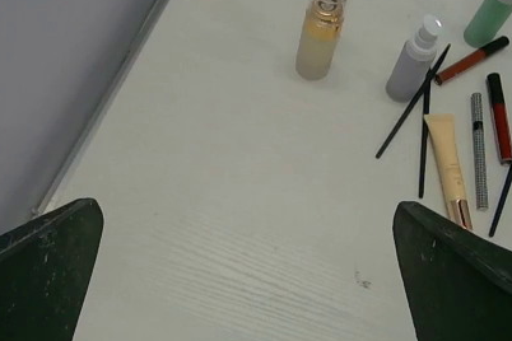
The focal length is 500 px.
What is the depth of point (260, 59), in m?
0.53
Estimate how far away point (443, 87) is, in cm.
52.9
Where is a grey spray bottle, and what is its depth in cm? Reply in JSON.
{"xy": [413, 61], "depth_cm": 45.7}
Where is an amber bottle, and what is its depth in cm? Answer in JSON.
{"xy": [320, 29], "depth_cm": 45.1}
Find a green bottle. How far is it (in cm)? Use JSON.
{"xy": [501, 0], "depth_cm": 49.1}
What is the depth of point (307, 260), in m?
0.44
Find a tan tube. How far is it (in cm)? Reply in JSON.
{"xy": [447, 169], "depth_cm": 47.8}
